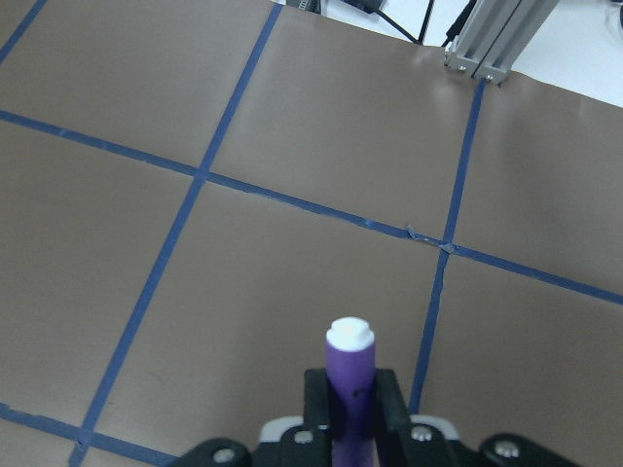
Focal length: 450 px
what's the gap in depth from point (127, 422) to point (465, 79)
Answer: Point (465, 79) is farther by 16.3 centimeters.
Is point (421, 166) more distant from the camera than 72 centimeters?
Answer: Nope.
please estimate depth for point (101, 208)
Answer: Its depth is about 41.3 centimeters.
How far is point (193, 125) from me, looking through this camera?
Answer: Somewhere near 45.5 centimeters.
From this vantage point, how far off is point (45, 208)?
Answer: Roughly 40.7 centimeters from the viewpoint.
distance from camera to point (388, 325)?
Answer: Its depth is about 40.1 centimeters.
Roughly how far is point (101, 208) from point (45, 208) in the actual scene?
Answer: It comes to 4.9 centimeters.
